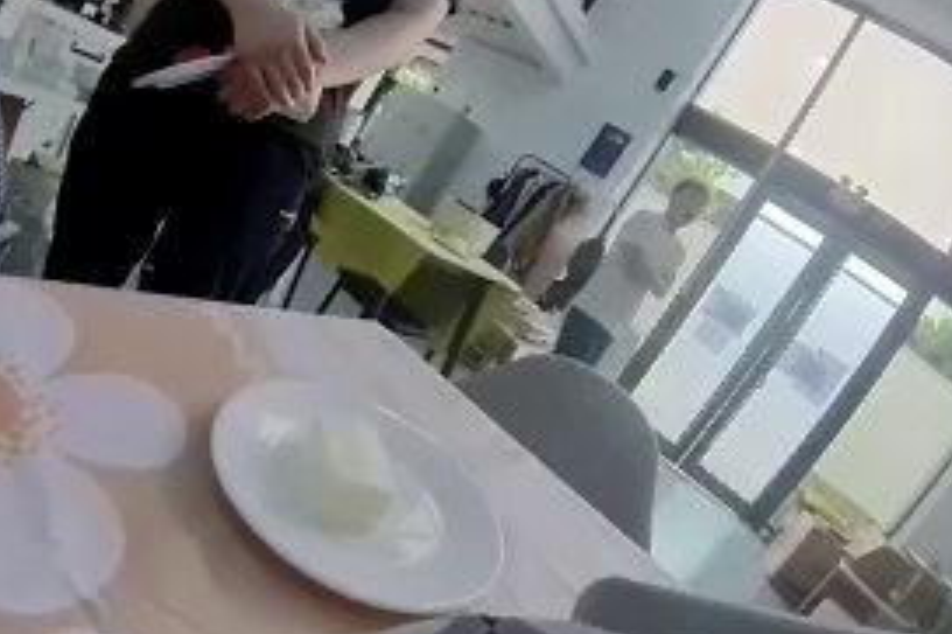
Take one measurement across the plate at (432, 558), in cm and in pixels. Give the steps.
True size ≈ 14.6 cm
Edges: (221, 409), (489, 588)
Apparent size = √((489 - 221)² + (588 - 409)²) = 322 px
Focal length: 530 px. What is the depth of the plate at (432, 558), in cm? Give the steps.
Depth = focal length × true size / apparent size = 530 × 14.6 / 322 = 24.0 cm
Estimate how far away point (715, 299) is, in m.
3.960
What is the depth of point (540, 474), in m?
0.391
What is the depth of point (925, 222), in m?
3.301
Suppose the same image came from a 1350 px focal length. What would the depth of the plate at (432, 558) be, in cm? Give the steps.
Depth = focal length × true size / apparent size = 1350 × 14.6 / 322 = 61.2 cm
